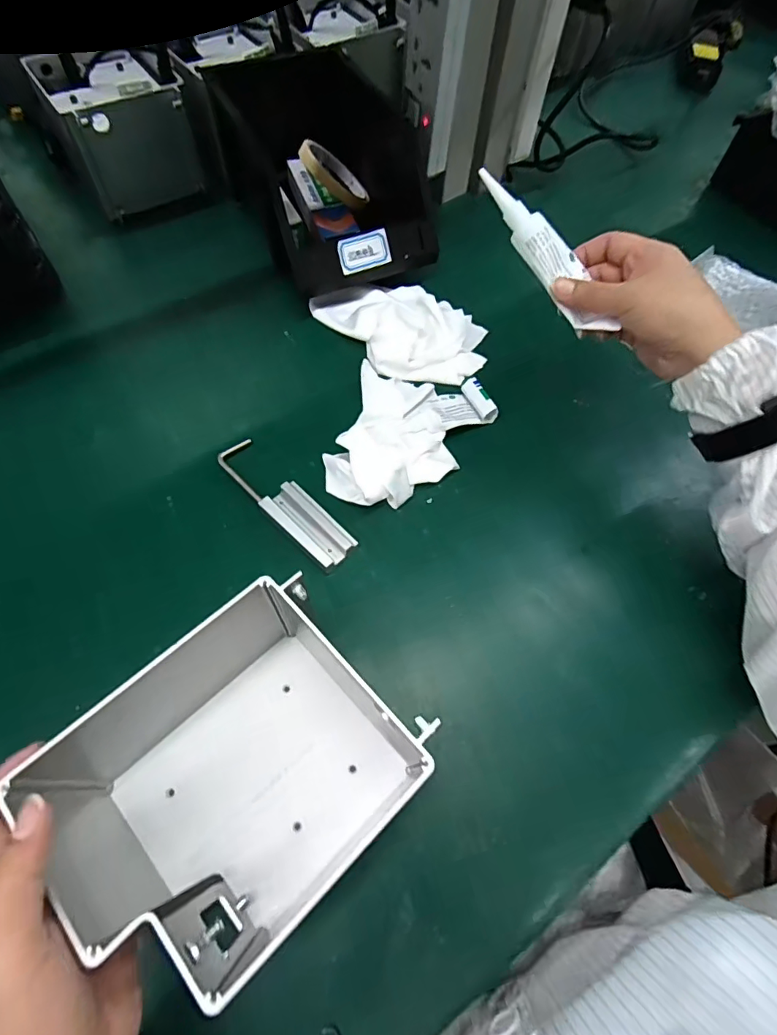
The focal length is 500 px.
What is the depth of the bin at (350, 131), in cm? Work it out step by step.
Endpoints: (296, 53), (357, 285)
True span ≈ 25.7 cm
Apparent span = √((357 - 296)² + (285 - 53)²) = 240 px
Distance from the camera = focal length × true span / apparent span = 500 × 25.7 / 240 = 53.5 cm
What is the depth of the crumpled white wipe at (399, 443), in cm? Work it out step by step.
Endpoints: (421, 384), (369, 506)
True span ≈ 11.7 cm
Apparent span = √((421 - 369)² + (506 - 384)²) = 133 px
Distance from the camera = focal length × true span / apparent span = 500 × 11.7 / 133 = 44.0 cm
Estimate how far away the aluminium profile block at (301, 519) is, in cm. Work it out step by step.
Endpoints: (266, 496), (338, 564)
True span ≈ 7.9 cm
Apparent span = √((338 - 266)² + (564 - 496)²) = 99 px
Distance from the camera = focal length × true span / apparent span = 500 × 7.9 / 99 = 39.9 cm
